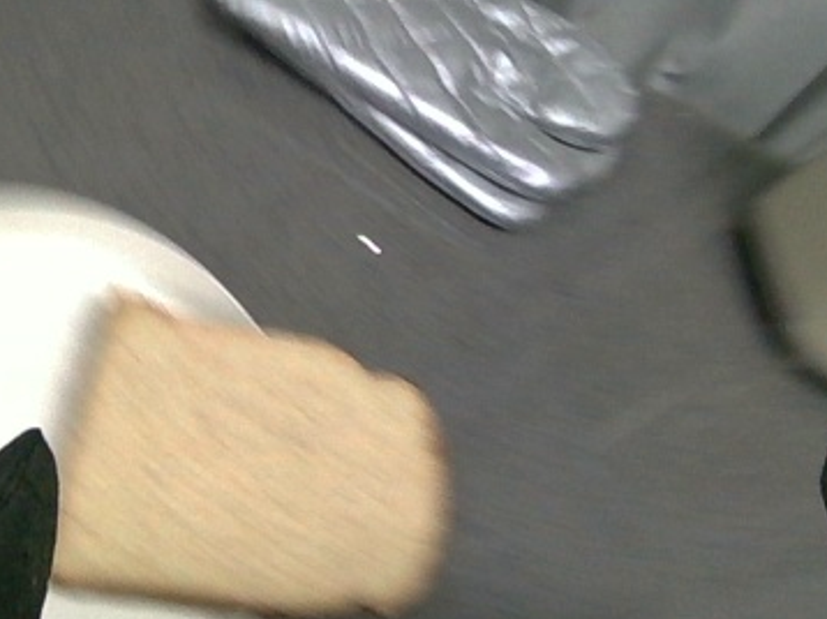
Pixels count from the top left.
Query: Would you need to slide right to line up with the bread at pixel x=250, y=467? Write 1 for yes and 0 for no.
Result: 0
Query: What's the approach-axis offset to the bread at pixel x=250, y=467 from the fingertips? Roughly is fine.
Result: About 17 centimetres, forward only.
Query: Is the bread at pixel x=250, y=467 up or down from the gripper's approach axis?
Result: Go down.
